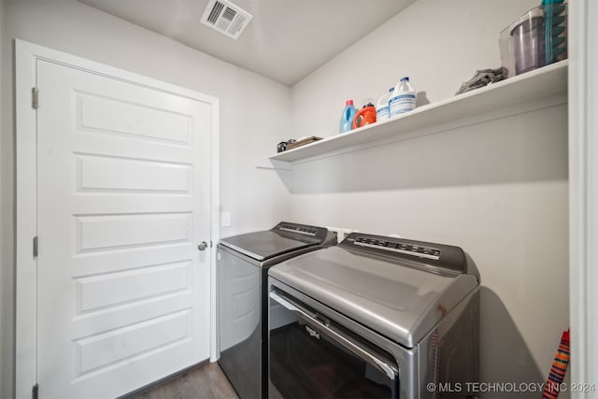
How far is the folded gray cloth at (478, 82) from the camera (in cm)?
88.1
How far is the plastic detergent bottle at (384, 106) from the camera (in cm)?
120.7
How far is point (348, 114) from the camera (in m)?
1.498
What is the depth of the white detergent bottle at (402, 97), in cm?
109.1
